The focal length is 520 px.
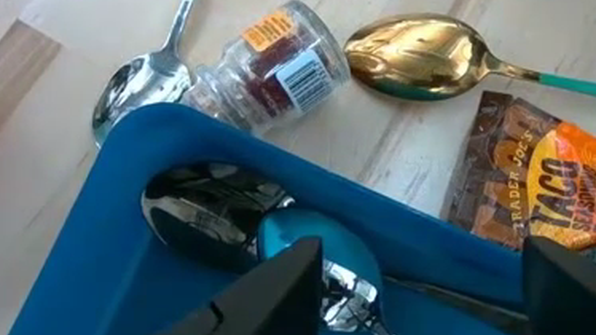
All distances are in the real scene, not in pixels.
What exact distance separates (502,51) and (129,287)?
201mm

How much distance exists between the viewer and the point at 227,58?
20.7 centimetres

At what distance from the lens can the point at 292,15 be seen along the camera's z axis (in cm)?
20.4

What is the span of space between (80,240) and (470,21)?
19.2 cm

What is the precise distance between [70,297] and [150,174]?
0.156 feet

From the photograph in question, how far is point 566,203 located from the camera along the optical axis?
8.51 inches

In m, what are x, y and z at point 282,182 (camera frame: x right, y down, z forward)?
(-0.005, 0.005, 0.191)

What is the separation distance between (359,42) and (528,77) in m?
0.081

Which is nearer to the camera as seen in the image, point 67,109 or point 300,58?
point 300,58

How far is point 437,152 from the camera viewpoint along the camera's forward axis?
238 millimetres

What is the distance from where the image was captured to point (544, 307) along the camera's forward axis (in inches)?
3.52

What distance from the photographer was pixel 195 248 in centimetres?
19.9

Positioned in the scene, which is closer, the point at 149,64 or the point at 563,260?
the point at 563,260

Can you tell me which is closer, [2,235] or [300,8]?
[300,8]

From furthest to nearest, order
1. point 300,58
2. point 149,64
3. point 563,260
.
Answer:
point 149,64 > point 300,58 > point 563,260

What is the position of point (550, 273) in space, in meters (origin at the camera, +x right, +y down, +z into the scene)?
(0.045, 0.019, 0.087)

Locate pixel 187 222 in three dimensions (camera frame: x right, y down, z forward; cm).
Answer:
(-3.8, 1.9, 19.1)

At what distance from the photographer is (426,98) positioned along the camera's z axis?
23.1 cm

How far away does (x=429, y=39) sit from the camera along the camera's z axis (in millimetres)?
227

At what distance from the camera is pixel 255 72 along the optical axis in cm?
20.0

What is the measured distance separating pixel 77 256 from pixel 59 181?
0.235ft

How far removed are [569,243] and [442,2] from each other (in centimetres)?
12.9

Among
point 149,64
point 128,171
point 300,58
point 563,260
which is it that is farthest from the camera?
point 149,64
